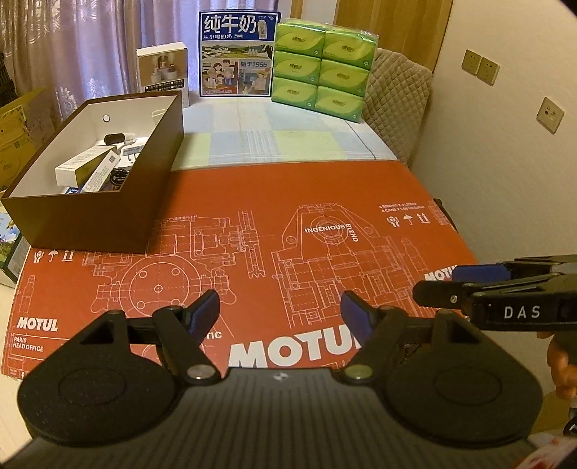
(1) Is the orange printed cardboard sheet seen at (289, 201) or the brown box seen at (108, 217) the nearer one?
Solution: The brown box, I think.
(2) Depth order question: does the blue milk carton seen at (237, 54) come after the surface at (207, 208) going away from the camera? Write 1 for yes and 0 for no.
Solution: 1
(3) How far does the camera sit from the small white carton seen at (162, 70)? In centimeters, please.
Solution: 56.3 centimeters.
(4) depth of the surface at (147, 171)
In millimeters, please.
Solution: Roughly 355 millimeters from the viewpoint.
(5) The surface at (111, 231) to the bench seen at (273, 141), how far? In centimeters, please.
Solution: About 40.5 centimeters apart.
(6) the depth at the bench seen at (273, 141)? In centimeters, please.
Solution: About 59.0 centimeters from the camera.
